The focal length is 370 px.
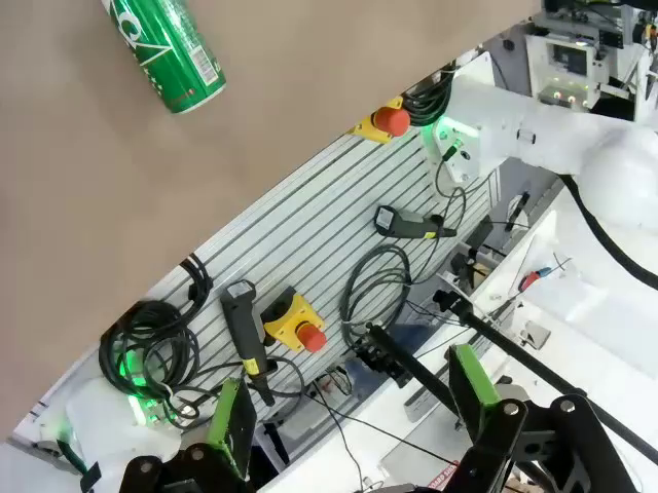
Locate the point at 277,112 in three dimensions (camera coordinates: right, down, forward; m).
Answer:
(-0.048, -0.149, 0.368)

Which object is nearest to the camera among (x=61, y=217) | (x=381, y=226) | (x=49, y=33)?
(x=49, y=33)

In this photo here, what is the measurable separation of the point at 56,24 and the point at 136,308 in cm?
39.0

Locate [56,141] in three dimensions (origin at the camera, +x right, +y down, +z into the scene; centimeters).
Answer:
(-20.8, -8.9, 22.9)

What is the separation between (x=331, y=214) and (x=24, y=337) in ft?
1.716

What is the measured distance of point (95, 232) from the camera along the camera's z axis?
0.971 feet

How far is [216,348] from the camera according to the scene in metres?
0.619

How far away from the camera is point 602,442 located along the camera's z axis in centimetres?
7.7

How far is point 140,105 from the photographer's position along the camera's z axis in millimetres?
267

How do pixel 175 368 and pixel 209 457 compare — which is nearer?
pixel 209 457

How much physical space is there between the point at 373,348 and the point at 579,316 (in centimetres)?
146.2

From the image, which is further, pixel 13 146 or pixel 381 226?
pixel 381 226

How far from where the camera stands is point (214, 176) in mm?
359

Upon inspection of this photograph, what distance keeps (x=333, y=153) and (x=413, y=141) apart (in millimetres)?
202

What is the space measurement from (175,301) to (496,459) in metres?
0.525

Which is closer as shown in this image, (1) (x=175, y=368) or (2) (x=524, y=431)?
(2) (x=524, y=431)

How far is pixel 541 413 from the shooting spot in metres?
0.101

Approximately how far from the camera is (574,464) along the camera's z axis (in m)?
0.077

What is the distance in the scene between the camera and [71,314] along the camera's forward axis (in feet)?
1.030

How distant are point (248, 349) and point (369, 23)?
0.520m

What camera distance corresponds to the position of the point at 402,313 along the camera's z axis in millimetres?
906

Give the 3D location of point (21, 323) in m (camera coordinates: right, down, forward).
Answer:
(-0.290, 0.066, 0.271)

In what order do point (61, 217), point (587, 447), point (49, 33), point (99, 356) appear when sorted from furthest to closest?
point (99, 356), point (61, 217), point (49, 33), point (587, 447)
